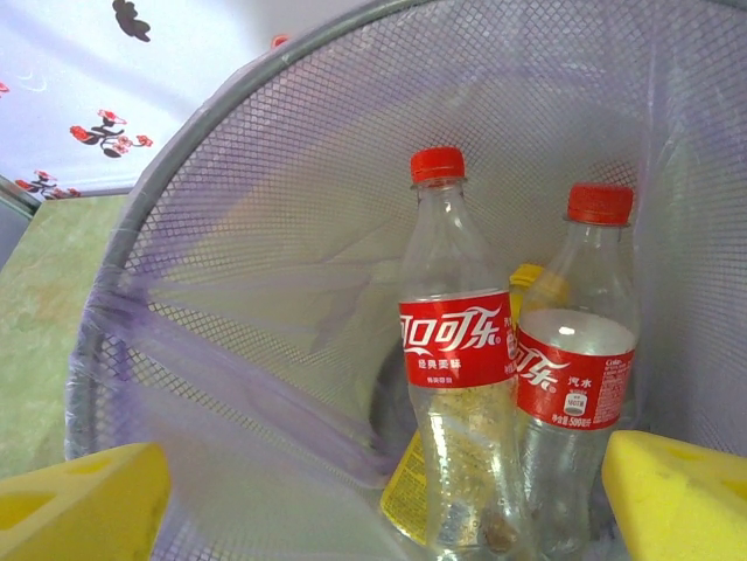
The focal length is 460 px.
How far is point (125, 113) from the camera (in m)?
0.55
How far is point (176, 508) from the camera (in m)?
0.16
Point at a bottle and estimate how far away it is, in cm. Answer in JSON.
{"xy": [577, 341], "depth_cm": 22.7}
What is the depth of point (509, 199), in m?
0.28
